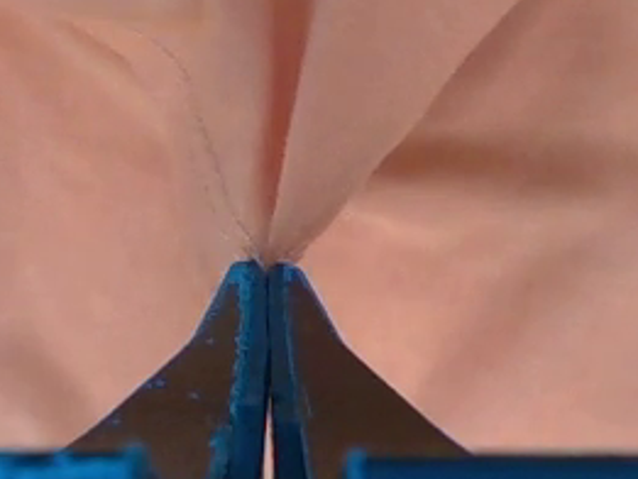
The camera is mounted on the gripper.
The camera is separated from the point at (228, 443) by 3 inches.
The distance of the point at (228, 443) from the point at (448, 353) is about 5 inches.
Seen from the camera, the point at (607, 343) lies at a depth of 7 inches.
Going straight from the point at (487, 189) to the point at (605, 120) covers 1 inch.
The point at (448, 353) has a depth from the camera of 8 inches.
